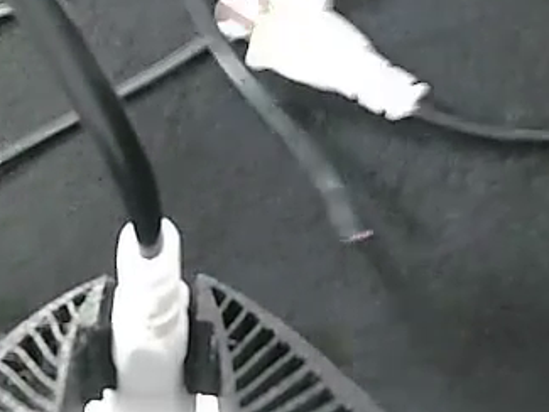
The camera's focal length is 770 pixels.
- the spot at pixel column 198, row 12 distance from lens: 8.6 inches
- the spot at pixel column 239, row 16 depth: 7.9 inches
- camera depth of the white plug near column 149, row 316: 4.5 inches
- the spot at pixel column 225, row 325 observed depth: 4.8 inches
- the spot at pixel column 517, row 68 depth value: 7.0 inches
